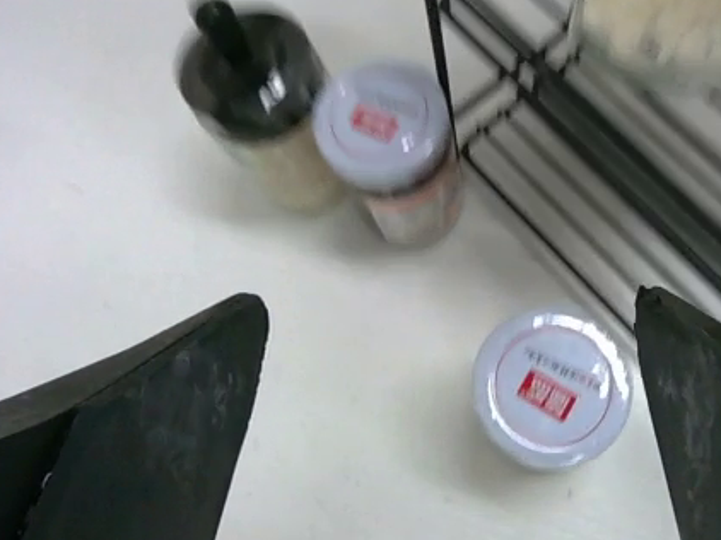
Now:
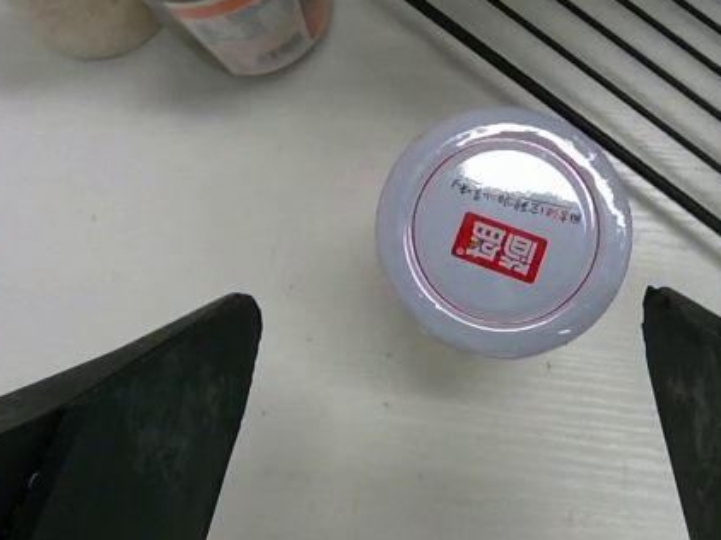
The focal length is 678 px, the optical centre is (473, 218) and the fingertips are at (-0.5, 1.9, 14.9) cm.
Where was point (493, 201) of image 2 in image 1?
[547, 366]
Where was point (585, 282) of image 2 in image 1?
[597, 427]
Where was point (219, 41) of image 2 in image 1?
[387, 223]
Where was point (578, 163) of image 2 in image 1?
[604, 352]
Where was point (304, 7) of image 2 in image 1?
[445, 208]
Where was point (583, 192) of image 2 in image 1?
[604, 370]
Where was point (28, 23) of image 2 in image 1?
[266, 187]
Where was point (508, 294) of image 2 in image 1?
[547, 426]
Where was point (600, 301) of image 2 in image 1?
[605, 440]
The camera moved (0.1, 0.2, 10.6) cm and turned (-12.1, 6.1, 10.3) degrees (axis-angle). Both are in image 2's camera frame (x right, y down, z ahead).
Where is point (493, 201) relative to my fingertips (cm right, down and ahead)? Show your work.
In image 1: (547, 366)
Lens distortion: small, but the point shifts too little to triangulate reliably
Depth by eye ≈ 16.0 cm
Right of the camera = (x - centre x) · depth / focal length = (493 - 473) · 16.0 / 678 = 0.5 cm
Down from the camera = (y - centre y) · depth / focal length = (201 - 218) · 16.0 / 678 = -0.4 cm
Offset = (right, down, depth) - fingertips = (0.5, -0.4, 16.0) - (-0.5, 1.9, 14.9) = (1.0, -2.3, 1.1) cm
Between the fingers? no
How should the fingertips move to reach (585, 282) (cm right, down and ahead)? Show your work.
In image 1: (597, 427)
Lens distortion: small
With the camera's turn undone = (597, 427) rotated by (12.1, -6.1, -10.3) degrees = (541, 259)
Shift in x = 541 - 585 = -44 px
Pixels from centre = 541 - 473 = 68 px
Depth = (focal length · move right - pixels from centre · move ahead) / shift = (678 · 0.1 - 68 · 10.6) / (-44) = (67.8 - 720.8) / (-44) = -653 / (-44) = 14.8 cm
Right of the camera = (x - centre x) · depth / focal length = (585 - 473) · 14.8 / 678 = 2.4 cm
Down from the camera = (y - centre y) · depth / focal length = (282 - 218) · 14.8 / 678 = 1.4 cm
Offset = (right, down, depth) - fingertips = (2.4, 1.4, 14.8) - (-0.5, 1.9, 14.9) = (2.9, -0.5, -0.1) cm
Between the fingers? maybe
